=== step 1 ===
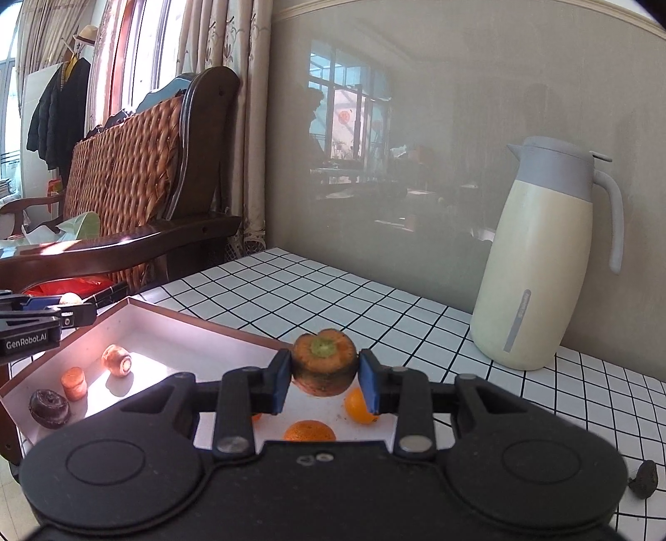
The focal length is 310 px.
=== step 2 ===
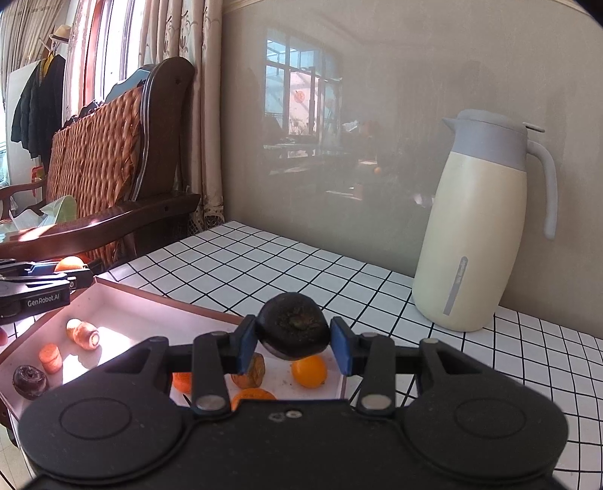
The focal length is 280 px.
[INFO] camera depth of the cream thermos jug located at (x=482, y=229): 26.5 cm
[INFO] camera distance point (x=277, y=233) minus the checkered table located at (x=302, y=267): 16.3 cm
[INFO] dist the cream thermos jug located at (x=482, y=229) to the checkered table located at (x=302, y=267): 28.9 cm
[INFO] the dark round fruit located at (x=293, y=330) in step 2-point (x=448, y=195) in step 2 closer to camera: the dark round fruit located at (x=293, y=330) in step 2
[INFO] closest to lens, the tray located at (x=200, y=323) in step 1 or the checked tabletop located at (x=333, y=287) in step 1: the tray
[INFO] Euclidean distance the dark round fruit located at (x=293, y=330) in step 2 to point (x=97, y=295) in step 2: 32.9 cm
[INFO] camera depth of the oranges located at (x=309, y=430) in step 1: 20.8 cm
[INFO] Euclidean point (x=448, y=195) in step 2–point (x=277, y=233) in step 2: 40.4 cm
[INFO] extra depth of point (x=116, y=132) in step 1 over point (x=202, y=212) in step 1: 18.8 cm
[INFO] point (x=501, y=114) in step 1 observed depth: 36.0 cm
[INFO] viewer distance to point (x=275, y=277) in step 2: 43.7 cm
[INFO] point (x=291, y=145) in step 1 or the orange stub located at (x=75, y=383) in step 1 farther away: point (x=291, y=145) in step 1
